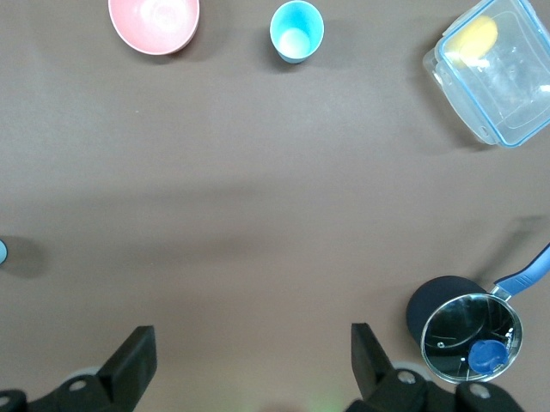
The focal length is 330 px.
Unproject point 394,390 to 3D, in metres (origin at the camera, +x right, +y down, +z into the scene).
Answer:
(0.035, 0.055, 0.098)

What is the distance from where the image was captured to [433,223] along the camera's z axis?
0.60 metres

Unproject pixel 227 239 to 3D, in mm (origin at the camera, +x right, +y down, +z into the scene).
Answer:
(-92, 59, 616)

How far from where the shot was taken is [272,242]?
61.6 cm

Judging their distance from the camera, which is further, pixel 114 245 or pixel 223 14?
pixel 114 245

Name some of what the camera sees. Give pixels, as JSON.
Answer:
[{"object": "pot", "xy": [472, 337]}]

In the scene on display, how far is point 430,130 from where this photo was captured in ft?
1.87

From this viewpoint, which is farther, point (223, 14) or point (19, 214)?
point (19, 214)

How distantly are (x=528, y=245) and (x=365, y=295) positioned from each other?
0.31 m

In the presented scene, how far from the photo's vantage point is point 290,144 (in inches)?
22.77

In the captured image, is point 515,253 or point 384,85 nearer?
point 384,85

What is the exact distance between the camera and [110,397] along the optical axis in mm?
107

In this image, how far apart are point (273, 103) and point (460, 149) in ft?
1.09

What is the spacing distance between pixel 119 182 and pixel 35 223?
184 mm

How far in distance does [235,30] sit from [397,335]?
63.4 centimetres

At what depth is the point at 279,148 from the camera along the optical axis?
1.903 ft

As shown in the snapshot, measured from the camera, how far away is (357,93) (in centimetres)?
55.9

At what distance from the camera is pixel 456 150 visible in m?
0.58
